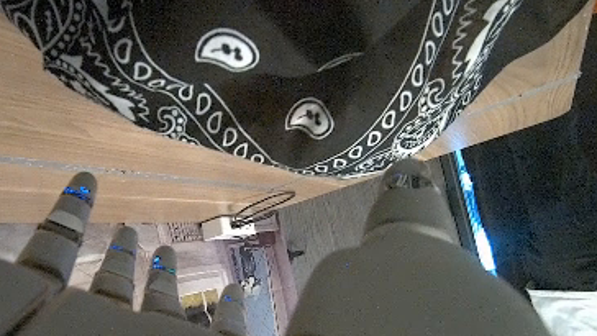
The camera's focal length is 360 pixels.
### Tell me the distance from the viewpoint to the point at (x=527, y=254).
70.6 in.

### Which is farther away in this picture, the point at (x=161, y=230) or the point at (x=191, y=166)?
The point at (x=161, y=230).

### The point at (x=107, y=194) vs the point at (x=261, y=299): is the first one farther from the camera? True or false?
False.

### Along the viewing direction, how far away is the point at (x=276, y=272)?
43.4 in.

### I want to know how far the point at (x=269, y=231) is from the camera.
44.5 in.

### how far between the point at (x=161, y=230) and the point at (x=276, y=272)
16.8 in.

